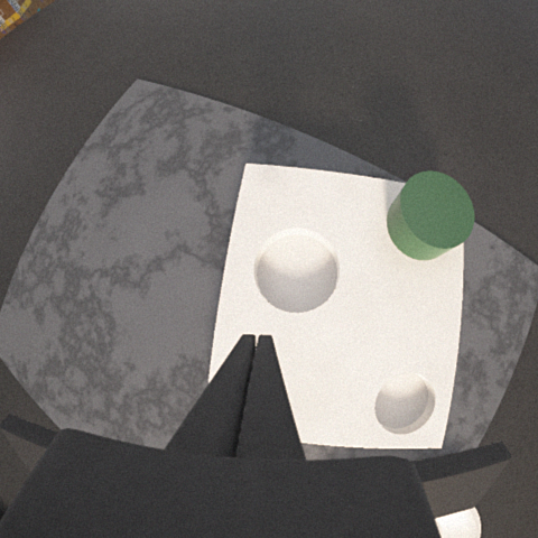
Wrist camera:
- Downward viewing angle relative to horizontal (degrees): 77
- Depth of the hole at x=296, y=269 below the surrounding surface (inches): 0.5
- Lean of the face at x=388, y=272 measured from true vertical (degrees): 90
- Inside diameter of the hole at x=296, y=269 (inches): 2.0
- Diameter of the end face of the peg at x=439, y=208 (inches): 1.8
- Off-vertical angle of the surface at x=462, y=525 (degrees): 59
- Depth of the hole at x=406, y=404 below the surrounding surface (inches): 0.5
